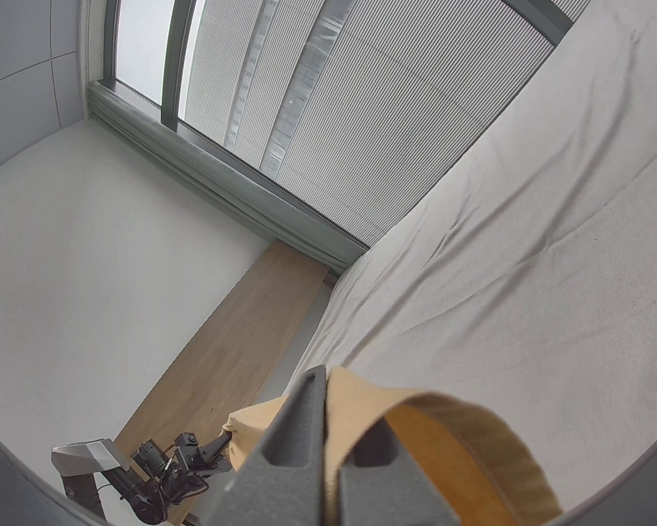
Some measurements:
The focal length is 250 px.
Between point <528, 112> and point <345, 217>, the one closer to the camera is point <528, 112>.
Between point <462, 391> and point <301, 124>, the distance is 1256 millimetres.
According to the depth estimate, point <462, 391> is 292 millimetres from the camera.
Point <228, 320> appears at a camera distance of 1161 millimetres.
